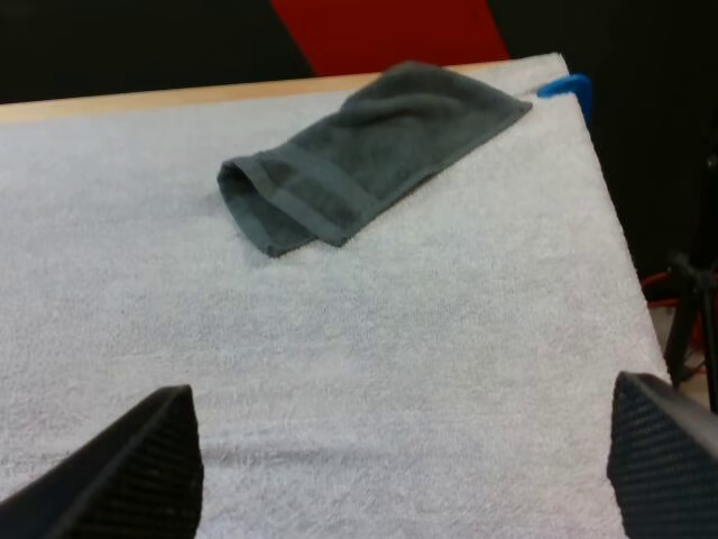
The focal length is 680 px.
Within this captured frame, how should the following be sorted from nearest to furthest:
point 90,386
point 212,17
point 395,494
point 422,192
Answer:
point 395,494
point 90,386
point 422,192
point 212,17

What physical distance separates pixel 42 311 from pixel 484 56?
2.380ft

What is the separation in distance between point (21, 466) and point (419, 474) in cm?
25.9

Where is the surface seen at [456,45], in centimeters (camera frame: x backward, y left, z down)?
(-100.7, -13.0, -34.4)

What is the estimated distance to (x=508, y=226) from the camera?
1.868 ft

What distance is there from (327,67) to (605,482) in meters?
0.82

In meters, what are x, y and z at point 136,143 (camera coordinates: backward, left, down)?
(-0.720, 0.242, -0.143)

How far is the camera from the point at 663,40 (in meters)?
0.95

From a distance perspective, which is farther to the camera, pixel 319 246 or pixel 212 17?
pixel 212 17

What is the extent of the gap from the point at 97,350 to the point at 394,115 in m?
0.35

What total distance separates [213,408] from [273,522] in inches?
3.83

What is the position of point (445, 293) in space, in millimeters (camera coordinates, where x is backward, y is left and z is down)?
(-521, -60, 10)

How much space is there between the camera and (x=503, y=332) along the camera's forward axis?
488mm

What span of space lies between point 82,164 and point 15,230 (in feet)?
0.34

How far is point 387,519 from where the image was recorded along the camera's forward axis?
39.7 centimetres

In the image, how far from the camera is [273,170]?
61.8 cm

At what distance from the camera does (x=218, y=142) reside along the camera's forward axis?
707mm

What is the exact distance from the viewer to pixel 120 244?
1.982ft

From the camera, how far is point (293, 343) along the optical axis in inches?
19.73

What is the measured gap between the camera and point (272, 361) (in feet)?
1.61

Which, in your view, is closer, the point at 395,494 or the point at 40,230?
the point at 395,494

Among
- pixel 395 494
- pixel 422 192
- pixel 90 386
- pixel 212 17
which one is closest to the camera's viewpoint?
pixel 395 494

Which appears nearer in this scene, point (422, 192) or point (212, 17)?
point (422, 192)
